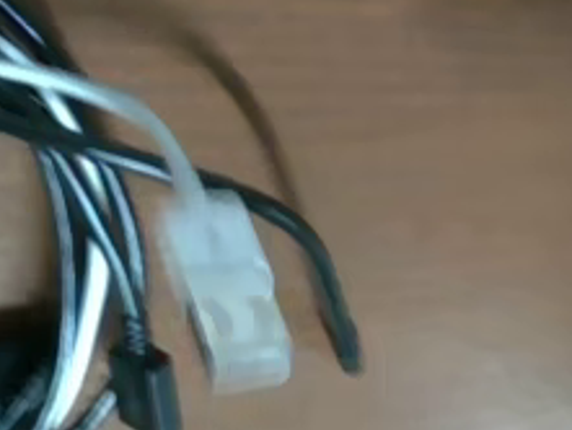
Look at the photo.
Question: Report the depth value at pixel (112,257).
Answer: 181 millimetres.

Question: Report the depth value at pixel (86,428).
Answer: 200 millimetres.

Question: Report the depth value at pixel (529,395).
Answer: 308 millimetres.

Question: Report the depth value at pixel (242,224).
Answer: 202 millimetres.

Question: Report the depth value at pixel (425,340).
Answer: 270 millimetres.

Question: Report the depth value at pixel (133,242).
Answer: 184 millimetres.

